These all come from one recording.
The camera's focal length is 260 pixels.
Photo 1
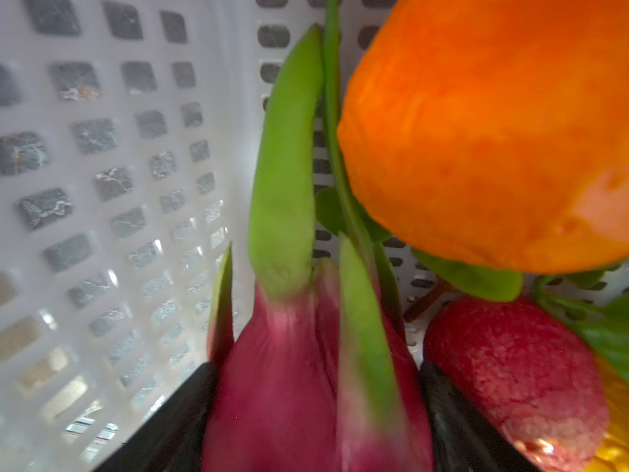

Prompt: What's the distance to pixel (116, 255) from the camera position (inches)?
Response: 2.7 in

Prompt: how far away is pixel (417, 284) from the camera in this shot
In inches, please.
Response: 4.7 in

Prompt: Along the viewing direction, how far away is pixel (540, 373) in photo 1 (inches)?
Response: 3.1 in

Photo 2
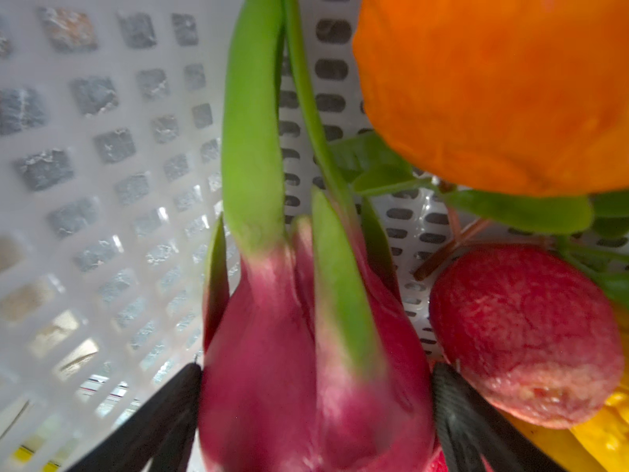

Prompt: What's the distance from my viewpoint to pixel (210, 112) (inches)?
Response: 3.3 in

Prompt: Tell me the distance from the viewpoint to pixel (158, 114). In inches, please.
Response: 2.7 in

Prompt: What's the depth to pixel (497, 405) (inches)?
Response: 3.4 in

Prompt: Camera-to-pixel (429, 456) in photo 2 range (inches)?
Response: 3.2 in

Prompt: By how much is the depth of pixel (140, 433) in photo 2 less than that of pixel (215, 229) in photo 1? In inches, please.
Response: 1.4 in

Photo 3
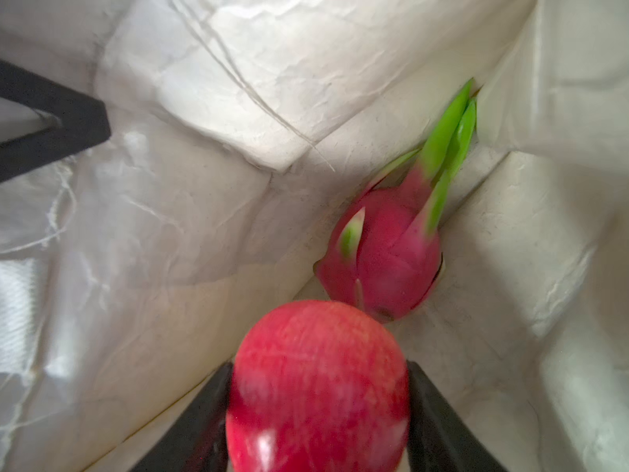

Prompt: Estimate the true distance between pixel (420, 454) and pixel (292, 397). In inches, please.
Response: 1.8 in

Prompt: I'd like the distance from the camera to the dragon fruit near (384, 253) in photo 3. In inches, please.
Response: 7.1 in

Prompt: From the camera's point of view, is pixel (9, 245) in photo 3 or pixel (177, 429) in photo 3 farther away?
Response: Pixel (9, 245) in photo 3

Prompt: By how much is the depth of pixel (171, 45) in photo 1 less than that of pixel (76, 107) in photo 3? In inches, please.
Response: 0.8 in

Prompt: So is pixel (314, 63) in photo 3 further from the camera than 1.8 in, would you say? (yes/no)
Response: Yes

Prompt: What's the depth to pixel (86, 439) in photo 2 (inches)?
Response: 3.0 in

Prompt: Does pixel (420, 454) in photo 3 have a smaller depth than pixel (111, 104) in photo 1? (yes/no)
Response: No

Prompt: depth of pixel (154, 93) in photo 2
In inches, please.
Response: 2.6 in

